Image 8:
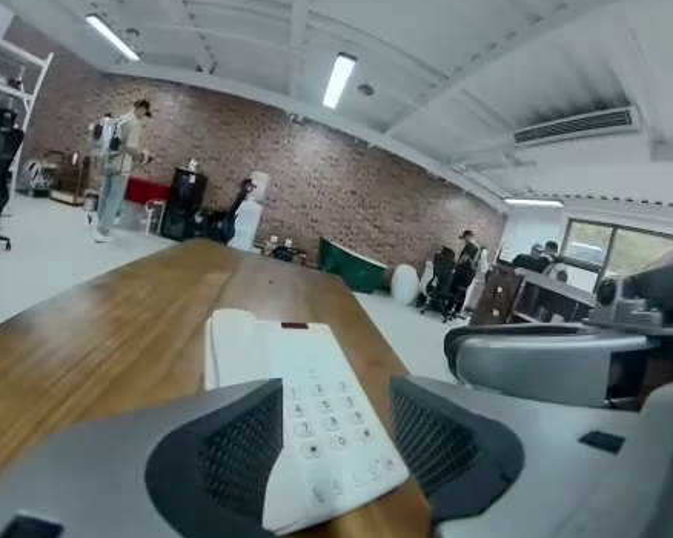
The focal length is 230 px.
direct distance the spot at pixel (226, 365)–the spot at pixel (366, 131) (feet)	12.7
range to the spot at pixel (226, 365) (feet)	0.6
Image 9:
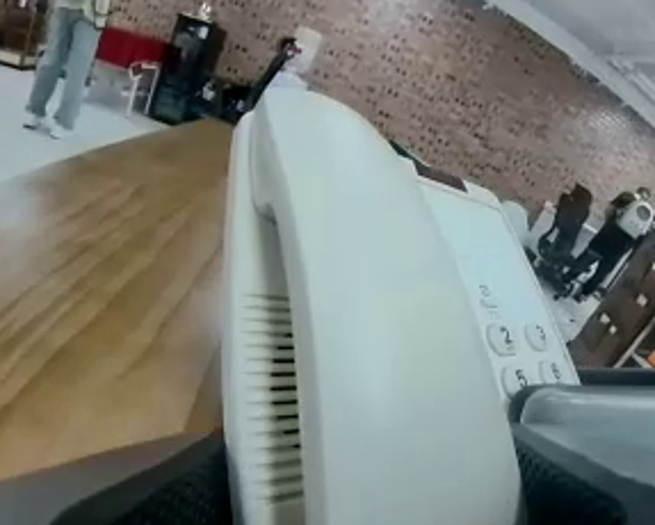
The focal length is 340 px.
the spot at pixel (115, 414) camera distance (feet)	0.6
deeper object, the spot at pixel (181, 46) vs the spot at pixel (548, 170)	spot at pixel (548, 170)
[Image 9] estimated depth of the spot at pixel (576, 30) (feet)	8.3
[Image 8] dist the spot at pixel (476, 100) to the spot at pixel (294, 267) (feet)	8.9
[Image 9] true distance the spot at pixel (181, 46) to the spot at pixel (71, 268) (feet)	10.7
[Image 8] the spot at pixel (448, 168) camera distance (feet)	12.0
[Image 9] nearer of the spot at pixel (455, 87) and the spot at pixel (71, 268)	spot at pixel (71, 268)
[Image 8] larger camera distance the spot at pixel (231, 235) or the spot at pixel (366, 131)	spot at pixel (366, 131)
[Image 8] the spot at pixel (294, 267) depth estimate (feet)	2.9
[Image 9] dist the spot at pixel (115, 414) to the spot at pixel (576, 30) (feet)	14.2
